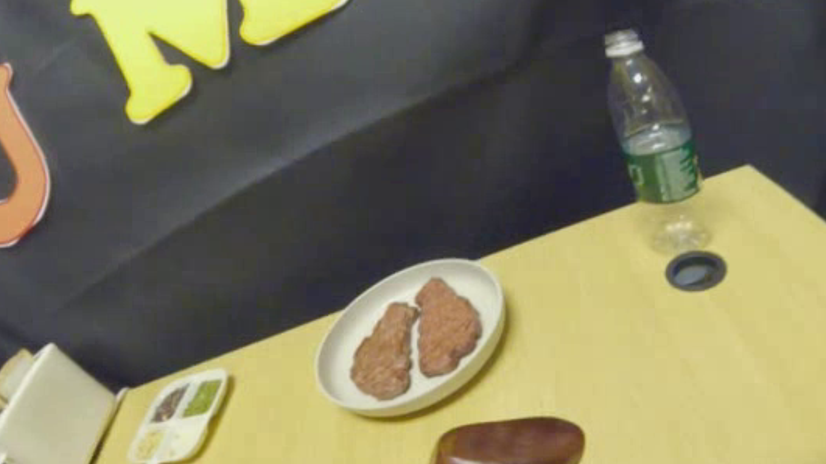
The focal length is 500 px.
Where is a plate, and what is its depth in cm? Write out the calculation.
Position in the image: (473, 282)
Edges: (318, 386), (501, 295)
Apparent size = √((501 - 318)² + (386 - 295)²) = 204 px
Real size ≈ 19.8 cm
Depth = focal length · real size / apparent size = 500 · 19.8 / 204 = 48.5 cm
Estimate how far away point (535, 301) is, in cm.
45.0
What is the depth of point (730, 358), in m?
0.303
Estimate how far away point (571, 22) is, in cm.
48.2
